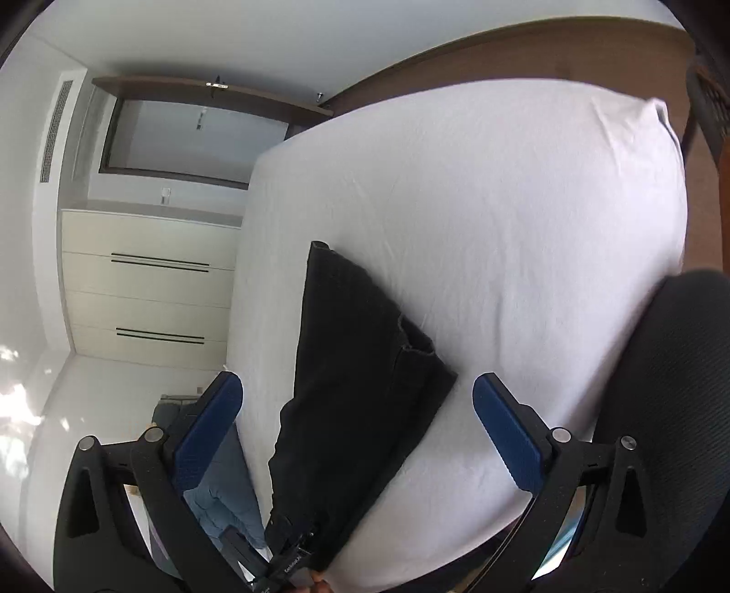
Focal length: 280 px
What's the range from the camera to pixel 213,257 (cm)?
232 centimetres
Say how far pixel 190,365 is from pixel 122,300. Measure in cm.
102 centimetres
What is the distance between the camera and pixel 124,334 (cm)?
210 centimetres
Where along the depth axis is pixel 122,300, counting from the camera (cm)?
199 centimetres
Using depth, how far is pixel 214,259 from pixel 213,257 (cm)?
2 centimetres
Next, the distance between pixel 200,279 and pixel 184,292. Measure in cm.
21 centimetres
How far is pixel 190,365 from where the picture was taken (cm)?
259 centimetres
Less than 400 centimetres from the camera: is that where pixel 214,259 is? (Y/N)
Y
